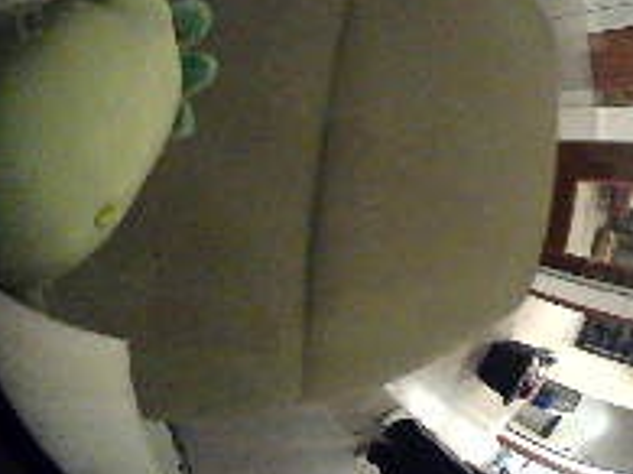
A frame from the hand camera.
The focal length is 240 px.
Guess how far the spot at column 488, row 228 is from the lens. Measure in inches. Approx. 11.7 inches
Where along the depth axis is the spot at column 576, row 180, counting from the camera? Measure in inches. Approx. 32.1 inches
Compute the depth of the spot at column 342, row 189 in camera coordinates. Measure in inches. Approx. 7.8 inches
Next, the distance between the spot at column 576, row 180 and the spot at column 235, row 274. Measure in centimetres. Approx. 160.6 centimetres
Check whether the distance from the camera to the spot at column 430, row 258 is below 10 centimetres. No
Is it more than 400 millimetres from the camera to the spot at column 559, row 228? Yes
